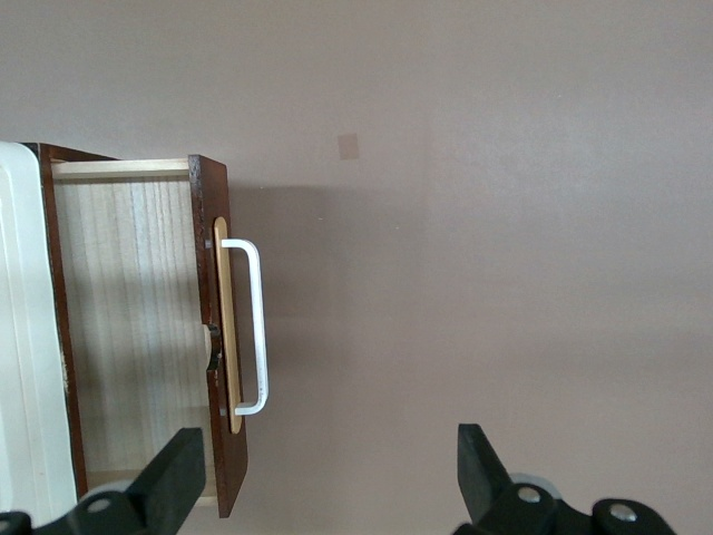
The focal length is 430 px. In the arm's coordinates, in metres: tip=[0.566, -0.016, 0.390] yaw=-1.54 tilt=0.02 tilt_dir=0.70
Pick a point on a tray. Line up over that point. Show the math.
Tray: at (128, 323)
Spot straight below the gripper: (352, 269)
Error right in the picture: about -0.213 m
Error up in the picture: about -0.030 m
Picture right, in the arm's axes = (cos(yaw), sin(yaw)) = (cos(-1.54), sin(-1.54)) = (0.031, -1.000)
Picture up, in the arm's axes = (-sin(yaw), cos(yaw)) = (1.000, 0.031)
Move = error right * picture right + error up * picture up = -0.213 * (0.031, -1.000) + (-0.030) * (1.000, 0.031) = (-0.037, 0.212) m
Target = tip + move = (0.566, -0.016) + (-0.037, 0.212) = (0.529, 0.196) m
Distance to move = sqrt((-0.037)^2 + 0.212^2) = 0.215 m
Lined up before moving (within 0.02 m)? 0.215 >= 0.02, so no
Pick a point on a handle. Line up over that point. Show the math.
Handle: at (257, 330)
Spot straight below the gripper: (352, 269)
Error right in the picture: about -0.087 m
Error up in the picture: about -0.038 m
Picture right, in the arm's axes = (cos(yaw), sin(yaw)) = (cos(-1.54), sin(-1.54)) = (0.031, -1.000)
Picture up, in the arm's axes = (-sin(yaw), cos(yaw)) = (1.000, 0.031)
Move = error right * picture right + error up * picture up = -0.087 * (0.031, -1.000) + (-0.038) * (1.000, 0.031) = (-0.041, 0.086) m
Target = tip + move = (0.566, -0.016) + (-0.041, 0.086) = (0.525, 0.070) m
Distance to move = sqrt((-0.041)^2 + 0.086^2) = 0.095 m
Lined up before moving (within 0.02 m)? 0.095 >= 0.02, so no
